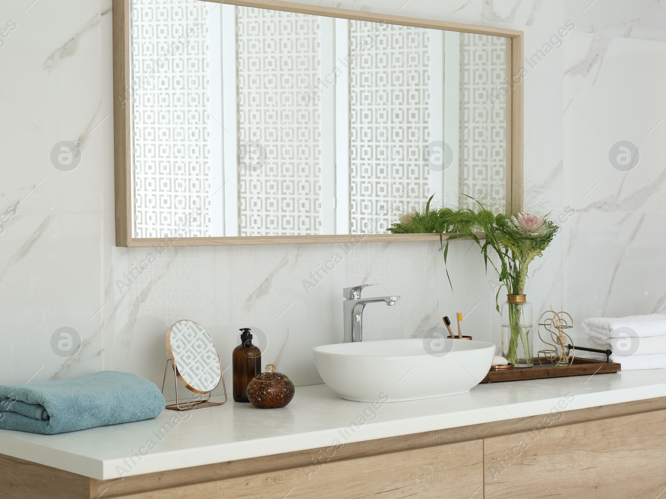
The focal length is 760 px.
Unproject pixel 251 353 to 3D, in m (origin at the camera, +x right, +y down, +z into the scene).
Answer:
(-0.20, 0.26, 1.86)

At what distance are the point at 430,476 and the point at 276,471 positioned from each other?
1.20ft

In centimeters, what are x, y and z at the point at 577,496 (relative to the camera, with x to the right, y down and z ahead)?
(60, 60, 185)

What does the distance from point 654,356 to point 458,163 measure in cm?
82

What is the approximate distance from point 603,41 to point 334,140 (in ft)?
3.60

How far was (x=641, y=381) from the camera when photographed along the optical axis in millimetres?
2045

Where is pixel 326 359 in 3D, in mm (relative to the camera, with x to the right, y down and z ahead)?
(-14, 258, 1777)

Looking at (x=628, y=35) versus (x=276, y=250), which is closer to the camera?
(x=276, y=250)

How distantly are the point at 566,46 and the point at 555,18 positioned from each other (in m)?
0.10

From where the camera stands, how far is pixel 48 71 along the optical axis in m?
1.74

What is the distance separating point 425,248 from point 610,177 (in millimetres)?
780

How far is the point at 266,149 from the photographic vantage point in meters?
2.00

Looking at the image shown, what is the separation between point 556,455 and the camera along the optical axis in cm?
182

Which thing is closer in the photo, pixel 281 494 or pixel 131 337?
pixel 281 494

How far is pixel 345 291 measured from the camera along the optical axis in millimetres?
2051

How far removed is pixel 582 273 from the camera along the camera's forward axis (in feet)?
8.31

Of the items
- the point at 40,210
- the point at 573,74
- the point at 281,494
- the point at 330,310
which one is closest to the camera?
the point at 281,494

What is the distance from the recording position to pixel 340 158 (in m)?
2.10

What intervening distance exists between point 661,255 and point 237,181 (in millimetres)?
1576

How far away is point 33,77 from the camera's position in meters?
1.73

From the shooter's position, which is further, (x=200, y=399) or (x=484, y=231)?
(x=484, y=231)

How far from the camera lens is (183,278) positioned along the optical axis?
1.91 meters

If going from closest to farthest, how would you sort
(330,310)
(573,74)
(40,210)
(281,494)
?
1. (281,494)
2. (40,210)
3. (330,310)
4. (573,74)
